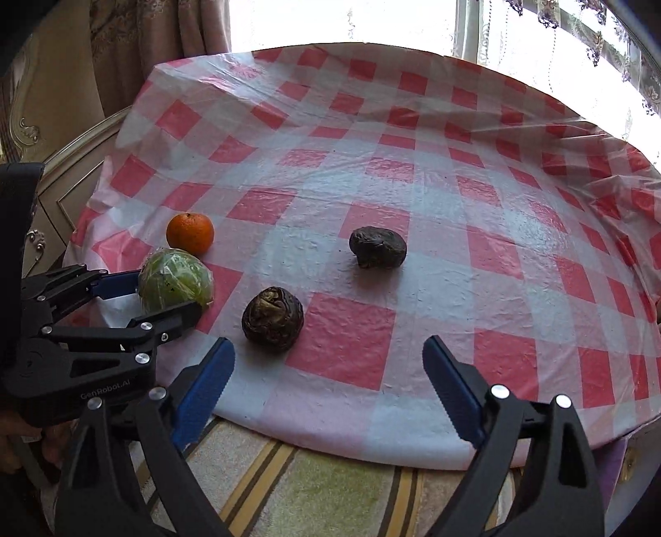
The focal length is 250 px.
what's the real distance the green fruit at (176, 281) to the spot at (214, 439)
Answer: 101 millimetres
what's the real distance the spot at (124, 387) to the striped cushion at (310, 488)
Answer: 97 millimetres
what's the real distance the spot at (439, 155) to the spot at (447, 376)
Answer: 347 millimetres
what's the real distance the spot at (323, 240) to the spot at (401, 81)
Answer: 455 millimetres
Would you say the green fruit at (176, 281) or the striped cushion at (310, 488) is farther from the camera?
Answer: The green fruit
